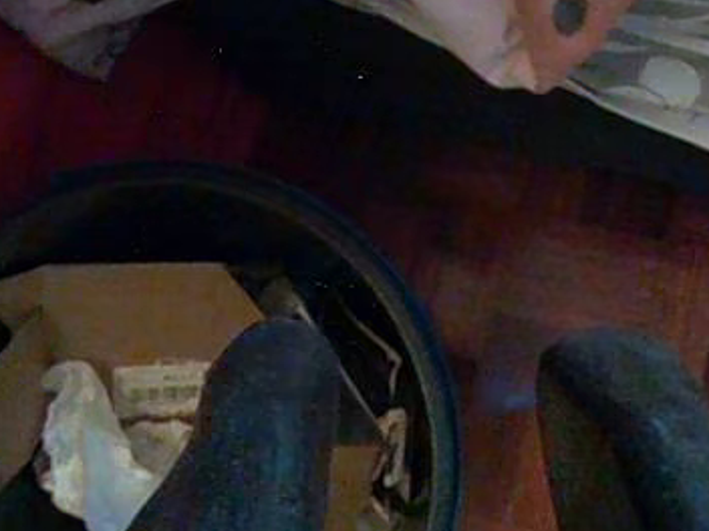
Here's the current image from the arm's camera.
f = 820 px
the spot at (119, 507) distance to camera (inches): 20.0
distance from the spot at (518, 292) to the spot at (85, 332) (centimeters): 36.8
